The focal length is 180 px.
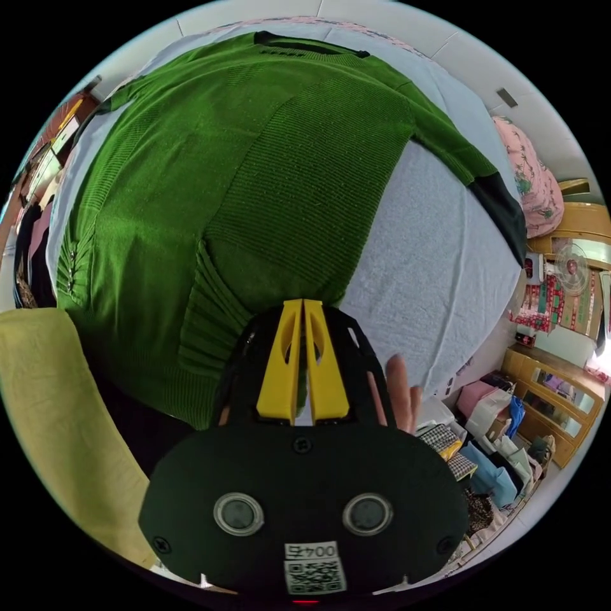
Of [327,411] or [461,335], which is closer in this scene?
[327,411]

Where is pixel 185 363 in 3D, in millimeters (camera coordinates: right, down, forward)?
(-135, 62, 167)

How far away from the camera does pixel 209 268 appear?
0.150 metres

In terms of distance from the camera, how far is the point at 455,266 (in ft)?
0.612

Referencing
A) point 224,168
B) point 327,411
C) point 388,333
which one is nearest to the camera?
point 327,411

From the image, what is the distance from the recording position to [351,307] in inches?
7.10

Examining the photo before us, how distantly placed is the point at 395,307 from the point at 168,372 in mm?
282

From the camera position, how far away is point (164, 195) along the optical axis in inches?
5.23

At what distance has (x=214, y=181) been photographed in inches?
5.45

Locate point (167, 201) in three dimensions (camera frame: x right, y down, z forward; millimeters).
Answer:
(-149, -115, 135)

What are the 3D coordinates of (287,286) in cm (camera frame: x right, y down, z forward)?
(-1.6, -2.0, 16.4)

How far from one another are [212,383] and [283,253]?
163 millimetres

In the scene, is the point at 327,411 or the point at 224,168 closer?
the point at 327,411

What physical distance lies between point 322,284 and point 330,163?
12.8 cm

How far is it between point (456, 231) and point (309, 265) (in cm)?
21.5

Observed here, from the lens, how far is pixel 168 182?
0.130 m

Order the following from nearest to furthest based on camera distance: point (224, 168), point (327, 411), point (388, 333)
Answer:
point (327, 411) < point (224, 168) < point (388, 333)

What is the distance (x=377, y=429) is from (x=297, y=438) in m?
0.026

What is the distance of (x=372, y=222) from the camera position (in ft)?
0.524

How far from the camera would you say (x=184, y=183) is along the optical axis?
13.4 centimetres

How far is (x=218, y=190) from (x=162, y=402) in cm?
27.4

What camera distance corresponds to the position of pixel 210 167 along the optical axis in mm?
135

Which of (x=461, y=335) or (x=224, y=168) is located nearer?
(x=224, y=168)
